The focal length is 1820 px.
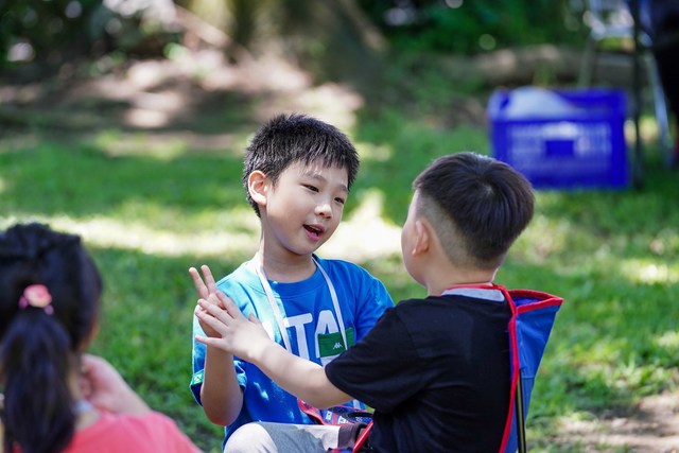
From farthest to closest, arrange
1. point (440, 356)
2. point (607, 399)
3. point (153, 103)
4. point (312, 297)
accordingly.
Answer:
point (153, 103) > point (607, 399) > point (312, 297) > point (440, 356)

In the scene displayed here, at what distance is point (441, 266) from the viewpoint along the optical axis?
383 cm

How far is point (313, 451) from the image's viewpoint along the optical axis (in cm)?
422

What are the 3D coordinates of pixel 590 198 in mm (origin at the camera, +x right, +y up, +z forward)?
(1464, 161, 10630)

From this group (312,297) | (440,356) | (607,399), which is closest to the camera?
(440,356)

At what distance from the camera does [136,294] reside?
831 cm

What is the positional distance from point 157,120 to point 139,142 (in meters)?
1.20

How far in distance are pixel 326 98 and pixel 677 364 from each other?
337 inches

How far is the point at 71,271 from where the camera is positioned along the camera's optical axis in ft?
9.84

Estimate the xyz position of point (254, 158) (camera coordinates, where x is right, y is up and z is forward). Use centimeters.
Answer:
(-22, 18, 474)

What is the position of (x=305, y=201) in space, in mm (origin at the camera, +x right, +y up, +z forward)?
(-85, 63, 4491)

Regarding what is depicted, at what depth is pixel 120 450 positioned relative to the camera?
2974 millimetres

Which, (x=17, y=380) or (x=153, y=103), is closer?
(x=17, y=380)

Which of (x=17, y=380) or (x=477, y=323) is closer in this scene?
(x=17, y=380)

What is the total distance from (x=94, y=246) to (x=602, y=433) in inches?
158

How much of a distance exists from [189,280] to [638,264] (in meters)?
2.16

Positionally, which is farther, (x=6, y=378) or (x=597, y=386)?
(x=597, y=386)

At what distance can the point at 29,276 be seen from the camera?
9.60 feet

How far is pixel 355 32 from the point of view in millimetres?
16178

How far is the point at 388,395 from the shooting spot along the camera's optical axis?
3.64 metres

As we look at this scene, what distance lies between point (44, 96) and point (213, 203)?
5.46m

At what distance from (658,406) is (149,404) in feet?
5.89

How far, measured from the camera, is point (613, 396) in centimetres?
651
